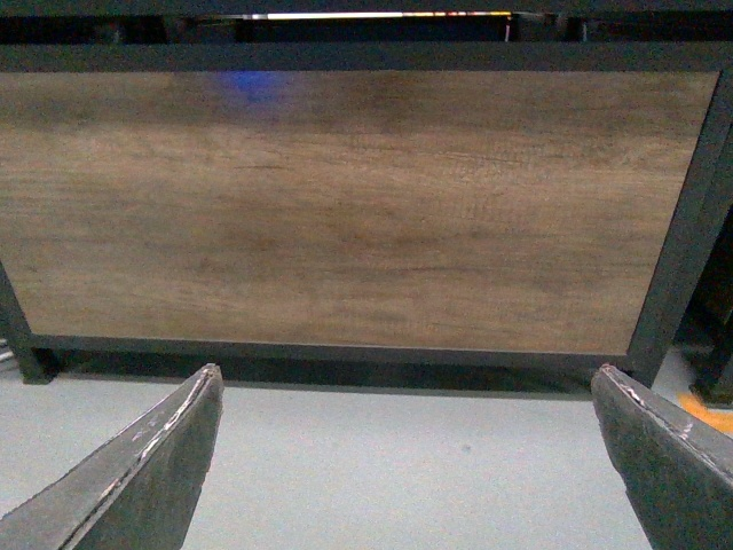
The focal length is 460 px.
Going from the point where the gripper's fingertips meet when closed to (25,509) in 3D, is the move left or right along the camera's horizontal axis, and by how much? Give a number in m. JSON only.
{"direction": "left", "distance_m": 0.055}

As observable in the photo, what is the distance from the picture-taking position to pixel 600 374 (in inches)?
3.88

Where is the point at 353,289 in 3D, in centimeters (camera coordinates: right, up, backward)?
(-1.9, -1.3, -66.5)

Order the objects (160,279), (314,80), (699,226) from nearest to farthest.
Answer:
(314,80), (699,226), (160,279)

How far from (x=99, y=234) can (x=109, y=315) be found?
14.7 centimetres

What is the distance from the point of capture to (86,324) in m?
0.734

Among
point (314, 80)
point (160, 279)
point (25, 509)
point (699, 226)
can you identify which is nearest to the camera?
point (25, 509)

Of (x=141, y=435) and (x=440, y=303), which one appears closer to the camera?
(x=141, y=435)

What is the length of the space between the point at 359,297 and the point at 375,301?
25mm

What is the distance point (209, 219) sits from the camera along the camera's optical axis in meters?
0.620

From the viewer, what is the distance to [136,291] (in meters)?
0.690

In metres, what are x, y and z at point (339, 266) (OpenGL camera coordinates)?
(-0.038, 0.020, -0.646)

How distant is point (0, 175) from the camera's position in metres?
0.604

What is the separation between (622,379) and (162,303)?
70.9 cm

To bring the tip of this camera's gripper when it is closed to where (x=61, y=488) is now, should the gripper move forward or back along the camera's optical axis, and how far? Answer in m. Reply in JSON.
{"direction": "back", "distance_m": 0.035}

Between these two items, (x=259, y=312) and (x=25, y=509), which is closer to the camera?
(x=25, y=509)

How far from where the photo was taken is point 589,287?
25.05 inches

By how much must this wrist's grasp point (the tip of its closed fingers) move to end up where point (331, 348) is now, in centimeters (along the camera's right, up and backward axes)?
(-6.4, -8.7, -63.0)

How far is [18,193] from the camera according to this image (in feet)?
2.021

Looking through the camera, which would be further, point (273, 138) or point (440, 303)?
point (440, 303)

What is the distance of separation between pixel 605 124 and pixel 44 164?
70.4 cm

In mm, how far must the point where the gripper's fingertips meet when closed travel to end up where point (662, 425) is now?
49

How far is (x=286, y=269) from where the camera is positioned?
65.4 centimetres

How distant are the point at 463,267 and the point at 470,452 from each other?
282 millimetres

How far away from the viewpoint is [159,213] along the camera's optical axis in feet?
2.033

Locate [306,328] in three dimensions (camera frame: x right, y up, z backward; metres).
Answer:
(-0.093, -0.074, -0.709)

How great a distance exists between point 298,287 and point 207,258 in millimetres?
135
